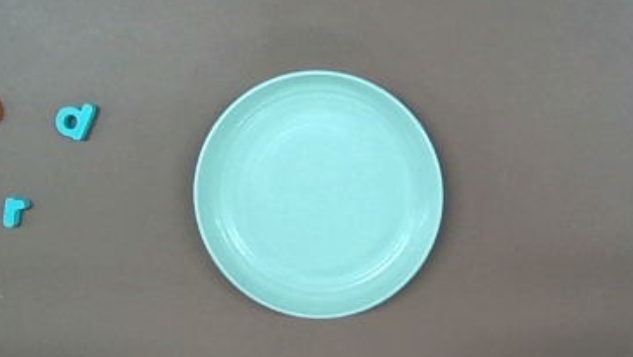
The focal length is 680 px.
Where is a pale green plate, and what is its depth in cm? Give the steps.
Pixel: (319, 194)
Endpoints: (229, 105), (407, 283)
Size in the image = sqrt((407 - 229)**2 + (283 - 105)**2) = 252 px
Actual size ~ 19.9 cm
Distance = focal length * actual size / size in the image = 680 * 19.9 / 252 = 53.7 cm
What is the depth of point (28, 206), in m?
0.559
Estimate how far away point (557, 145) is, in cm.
55.8
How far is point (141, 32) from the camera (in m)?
0.536
